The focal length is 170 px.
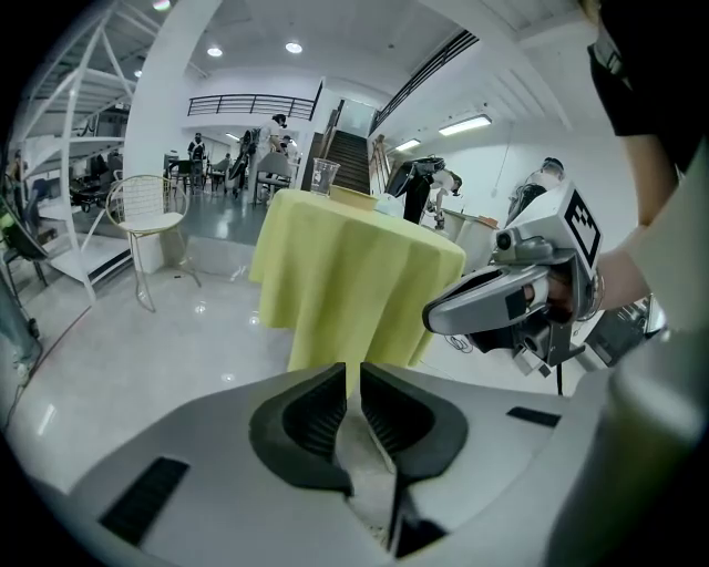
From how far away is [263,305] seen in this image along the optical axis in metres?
0.389

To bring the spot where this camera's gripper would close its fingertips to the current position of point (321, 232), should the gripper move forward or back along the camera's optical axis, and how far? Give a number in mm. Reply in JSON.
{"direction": "forward", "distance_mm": 168}

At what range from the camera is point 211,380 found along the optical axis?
20.98 inches

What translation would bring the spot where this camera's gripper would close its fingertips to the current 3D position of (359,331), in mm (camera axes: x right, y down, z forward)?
(2, 47, 226)

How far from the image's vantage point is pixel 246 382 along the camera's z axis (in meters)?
0.595

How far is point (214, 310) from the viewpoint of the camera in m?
0.839

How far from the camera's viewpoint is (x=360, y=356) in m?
0.359

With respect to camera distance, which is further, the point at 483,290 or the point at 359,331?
the point at 359,331

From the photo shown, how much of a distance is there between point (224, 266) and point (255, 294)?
352 millimetres

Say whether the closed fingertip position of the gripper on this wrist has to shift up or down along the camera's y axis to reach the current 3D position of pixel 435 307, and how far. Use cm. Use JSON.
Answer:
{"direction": "up", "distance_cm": 3.3}

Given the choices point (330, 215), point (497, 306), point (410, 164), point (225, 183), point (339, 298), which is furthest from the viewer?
point (225, 183)

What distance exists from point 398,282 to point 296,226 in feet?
0.733

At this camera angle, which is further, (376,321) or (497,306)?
(376,321)

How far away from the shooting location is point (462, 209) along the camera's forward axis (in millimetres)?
2521

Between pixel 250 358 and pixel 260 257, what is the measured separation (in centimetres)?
57.2

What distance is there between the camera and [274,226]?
348 mm

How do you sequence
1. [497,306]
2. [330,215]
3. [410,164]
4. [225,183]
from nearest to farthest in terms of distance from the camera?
1. [497,306]
2. [330,215]
3. [410,164]
4. [225,183]

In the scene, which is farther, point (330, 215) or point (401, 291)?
point (401, 291)

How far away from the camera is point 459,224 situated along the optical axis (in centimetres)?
228.1

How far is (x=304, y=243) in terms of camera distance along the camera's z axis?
303 mm

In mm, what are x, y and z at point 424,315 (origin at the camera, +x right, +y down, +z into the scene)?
(59, 27, 133)

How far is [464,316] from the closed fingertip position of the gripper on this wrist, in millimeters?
82

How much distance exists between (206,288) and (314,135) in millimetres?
2532

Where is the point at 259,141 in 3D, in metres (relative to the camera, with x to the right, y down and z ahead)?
(-1.406, -2.110, 1.842)

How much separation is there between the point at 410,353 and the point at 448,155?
4247mm

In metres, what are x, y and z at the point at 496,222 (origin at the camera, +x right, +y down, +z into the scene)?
(1.792, -0.768, 1.665)
